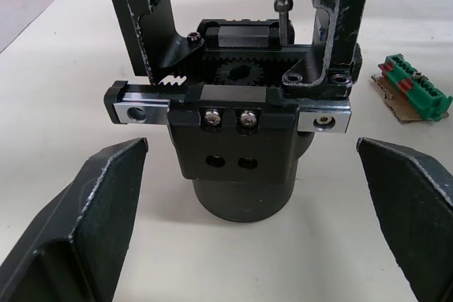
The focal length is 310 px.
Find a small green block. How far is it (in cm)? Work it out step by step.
Pixel: (415, 86)
Opposite edges: (382, 63), (444, 114)
Span in pixels = sqrt((444 - 382)^2 + (114 - 63)^2) = 80 px
Actual span ≈ 4.8 cm
Distance from the camera = focal length * actual span / span in pixels = 310 * 4.8 / 80 = 18.6 cm
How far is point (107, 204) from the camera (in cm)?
7.0
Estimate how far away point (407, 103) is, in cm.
17.7
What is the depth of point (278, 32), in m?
0.110
